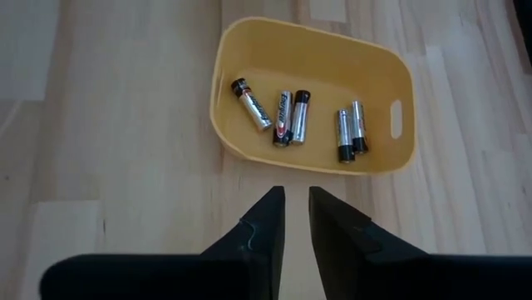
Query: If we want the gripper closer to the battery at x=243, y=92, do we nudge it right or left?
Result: left
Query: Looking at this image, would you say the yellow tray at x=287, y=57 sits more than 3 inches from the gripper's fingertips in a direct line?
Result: yep
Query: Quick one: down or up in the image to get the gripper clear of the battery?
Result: down
